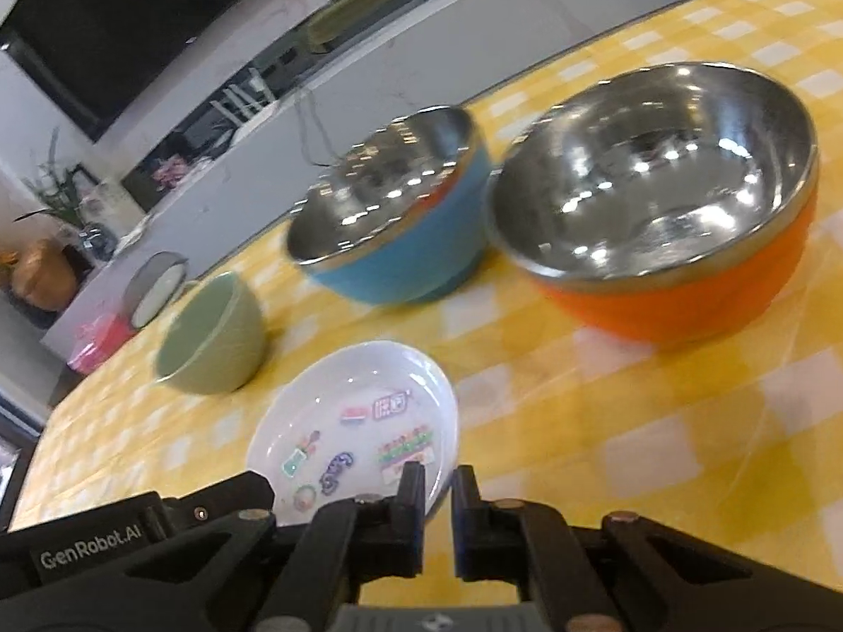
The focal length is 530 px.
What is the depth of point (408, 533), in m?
0.092
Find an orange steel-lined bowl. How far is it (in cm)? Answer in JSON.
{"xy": [658, 202], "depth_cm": 19.6}
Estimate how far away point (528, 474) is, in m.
0.200
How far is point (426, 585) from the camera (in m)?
0.194
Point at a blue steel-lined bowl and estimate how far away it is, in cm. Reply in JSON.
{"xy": [391, 227], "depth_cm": 23.0}
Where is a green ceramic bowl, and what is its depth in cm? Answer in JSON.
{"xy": [210, 352], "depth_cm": 31.8}
